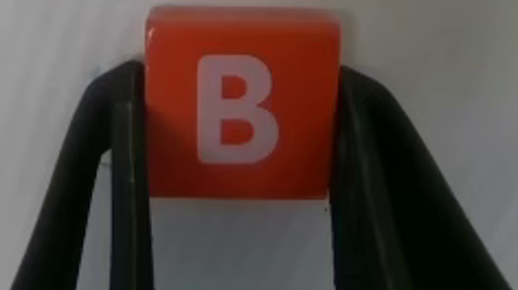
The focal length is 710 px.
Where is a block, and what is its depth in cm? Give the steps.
Pixel: (240, 62)
Edges: (242, 9), (242, 196)
Size in pixels = 196 - 9 = 187 px
Physical size: about 3.0 cm
Depth = focal length * physical size / size in pixels = 710 * 3.0 / 187 = 11.4 cm
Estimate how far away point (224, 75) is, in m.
0.111
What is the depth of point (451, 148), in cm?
12.7
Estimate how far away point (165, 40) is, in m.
0.109
